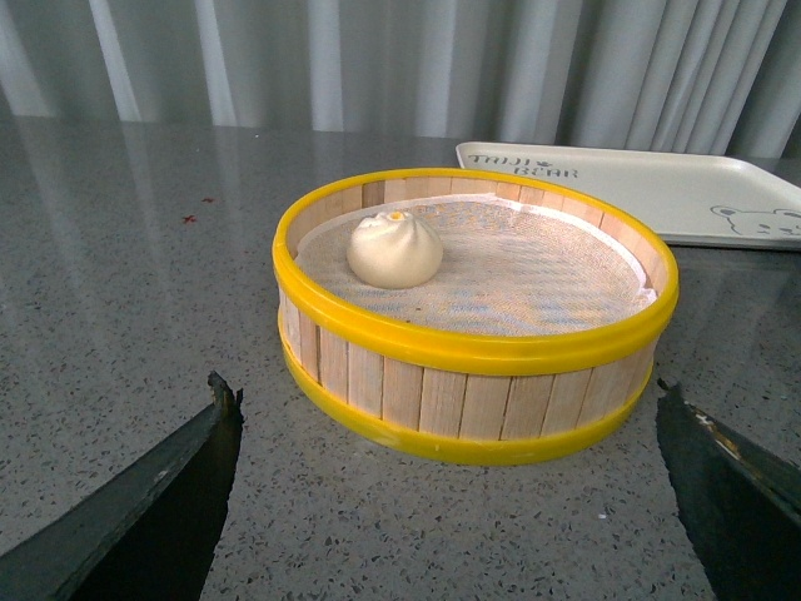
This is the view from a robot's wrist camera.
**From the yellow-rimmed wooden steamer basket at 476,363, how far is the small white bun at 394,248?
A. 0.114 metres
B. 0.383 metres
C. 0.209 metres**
A

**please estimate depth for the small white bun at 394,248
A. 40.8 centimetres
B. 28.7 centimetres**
B

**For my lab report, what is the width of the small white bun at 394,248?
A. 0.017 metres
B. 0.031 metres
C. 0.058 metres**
C

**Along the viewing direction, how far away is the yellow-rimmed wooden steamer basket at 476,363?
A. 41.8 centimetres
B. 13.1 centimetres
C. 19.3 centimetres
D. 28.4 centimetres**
C

